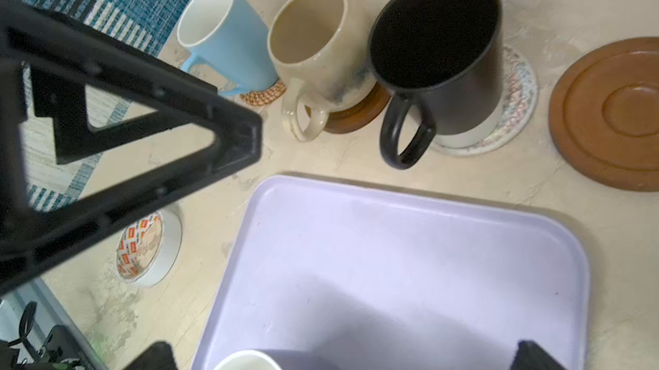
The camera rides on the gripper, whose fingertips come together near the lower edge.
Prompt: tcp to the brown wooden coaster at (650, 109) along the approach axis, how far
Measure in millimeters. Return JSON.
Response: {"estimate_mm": 176}

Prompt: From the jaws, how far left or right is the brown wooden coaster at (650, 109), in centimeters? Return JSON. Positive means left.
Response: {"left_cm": -21.3}

